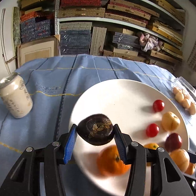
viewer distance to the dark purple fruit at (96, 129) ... 104 mm
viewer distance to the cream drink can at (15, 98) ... 122 mm
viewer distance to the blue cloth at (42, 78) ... 268 mm
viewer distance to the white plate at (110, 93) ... 210 mm
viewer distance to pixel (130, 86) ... 232 mm
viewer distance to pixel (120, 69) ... 365 mm
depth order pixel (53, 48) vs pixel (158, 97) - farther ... Pixel (53, 48)
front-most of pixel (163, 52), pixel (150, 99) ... Pixel (150, 99)
